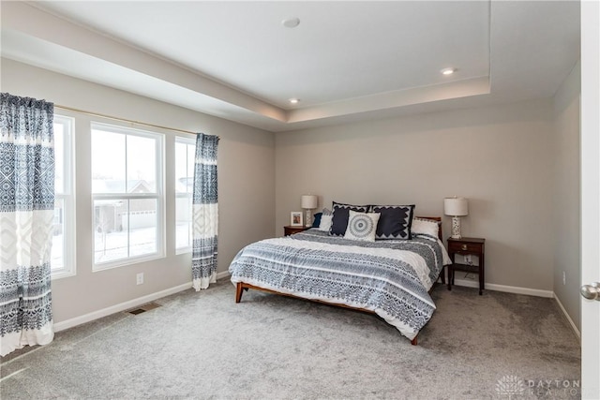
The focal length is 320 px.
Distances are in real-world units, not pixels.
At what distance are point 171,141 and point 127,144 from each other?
1.67ft

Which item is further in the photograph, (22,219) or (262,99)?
(262,99)

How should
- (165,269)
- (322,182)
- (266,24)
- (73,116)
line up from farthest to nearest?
(322,182) > (165,269) > (73,116) > (266,24)

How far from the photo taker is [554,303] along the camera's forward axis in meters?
3.46

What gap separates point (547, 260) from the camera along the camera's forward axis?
12.3 feet

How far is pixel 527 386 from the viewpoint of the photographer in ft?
6.64

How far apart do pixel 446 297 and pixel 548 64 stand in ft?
8.45

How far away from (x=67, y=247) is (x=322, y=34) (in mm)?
3038

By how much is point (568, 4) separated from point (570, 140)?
1.53m

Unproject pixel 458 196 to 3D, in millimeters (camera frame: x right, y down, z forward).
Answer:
(2125, -50, 4230)

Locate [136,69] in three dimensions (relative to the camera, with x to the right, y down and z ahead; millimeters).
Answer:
(-1478, -1177, 2857)

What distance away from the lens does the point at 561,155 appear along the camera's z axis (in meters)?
3.32

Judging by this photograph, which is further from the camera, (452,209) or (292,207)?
(292,207)

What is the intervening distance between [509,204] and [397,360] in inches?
106

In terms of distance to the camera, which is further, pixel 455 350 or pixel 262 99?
pixel 262 99

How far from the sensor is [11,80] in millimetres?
2590

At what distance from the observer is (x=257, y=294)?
3.86 m

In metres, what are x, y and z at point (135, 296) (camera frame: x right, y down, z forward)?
(-1.85, 1.09, 3.56)

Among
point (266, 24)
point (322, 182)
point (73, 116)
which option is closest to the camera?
point (266, 24)

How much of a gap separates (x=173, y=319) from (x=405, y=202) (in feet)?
11.0

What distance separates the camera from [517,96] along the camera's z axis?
3.63m

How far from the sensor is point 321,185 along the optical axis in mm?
5348

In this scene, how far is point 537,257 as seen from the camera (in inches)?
149
